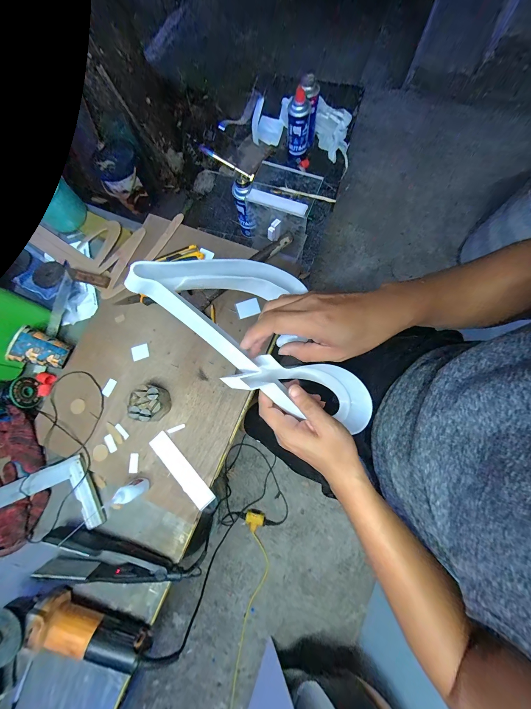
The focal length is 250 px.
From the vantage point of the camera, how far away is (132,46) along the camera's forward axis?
3.465ft

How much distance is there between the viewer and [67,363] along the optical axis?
59.1cm

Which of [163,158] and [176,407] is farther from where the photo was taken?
[163,158]

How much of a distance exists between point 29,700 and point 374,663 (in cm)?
117.6

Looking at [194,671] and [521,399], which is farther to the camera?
[194,671]

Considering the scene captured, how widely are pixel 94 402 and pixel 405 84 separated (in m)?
2.34

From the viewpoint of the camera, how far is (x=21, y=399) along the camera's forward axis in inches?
21.46

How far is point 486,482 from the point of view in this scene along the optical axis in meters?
0.23

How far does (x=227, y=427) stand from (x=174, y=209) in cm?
135.8

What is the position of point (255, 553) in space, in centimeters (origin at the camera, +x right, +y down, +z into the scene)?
(-4.7, 89.6, 113.6)

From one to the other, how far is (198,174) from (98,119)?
46.0cm

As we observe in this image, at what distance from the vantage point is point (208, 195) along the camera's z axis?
56.16 inches

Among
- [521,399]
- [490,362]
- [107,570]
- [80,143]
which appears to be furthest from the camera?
[80,143]

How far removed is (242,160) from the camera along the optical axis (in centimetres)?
83.4

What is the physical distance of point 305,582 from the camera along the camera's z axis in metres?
1.09

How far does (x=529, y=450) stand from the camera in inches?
8.43

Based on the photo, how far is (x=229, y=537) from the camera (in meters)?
1.14

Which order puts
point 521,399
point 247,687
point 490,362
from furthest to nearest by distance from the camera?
point 247,687 → point 490,362 → point 521,399

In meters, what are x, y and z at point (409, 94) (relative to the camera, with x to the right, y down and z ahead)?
(0.884, -1.591, 1.542)

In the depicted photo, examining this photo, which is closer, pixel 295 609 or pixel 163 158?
pixel 295 609

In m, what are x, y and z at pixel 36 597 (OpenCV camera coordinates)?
(-0.423, 0.449, 0.466)

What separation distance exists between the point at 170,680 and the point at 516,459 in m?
1.68

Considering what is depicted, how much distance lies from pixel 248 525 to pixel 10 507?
89.2 cm
